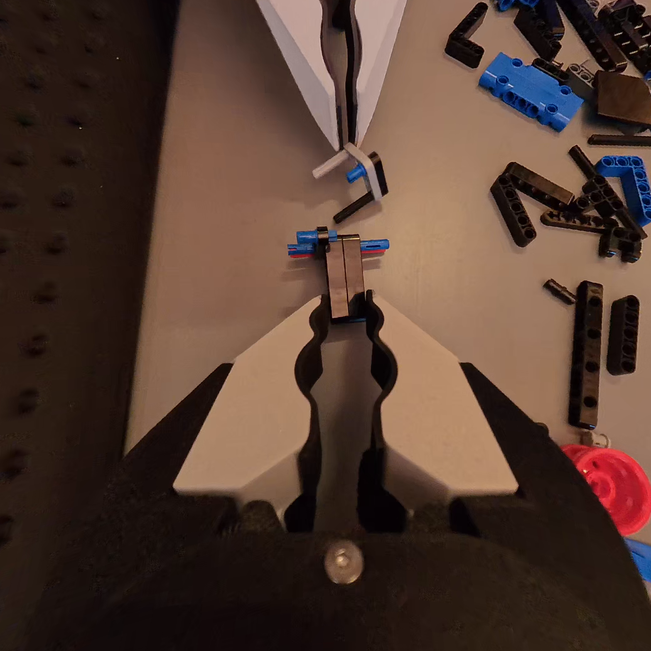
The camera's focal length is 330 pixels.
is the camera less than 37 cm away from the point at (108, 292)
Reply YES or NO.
YES
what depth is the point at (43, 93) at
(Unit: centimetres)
17.1
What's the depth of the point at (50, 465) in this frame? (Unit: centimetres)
12.9
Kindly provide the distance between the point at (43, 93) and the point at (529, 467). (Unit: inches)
9.7
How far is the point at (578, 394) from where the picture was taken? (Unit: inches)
5.6
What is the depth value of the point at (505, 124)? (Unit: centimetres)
18.8
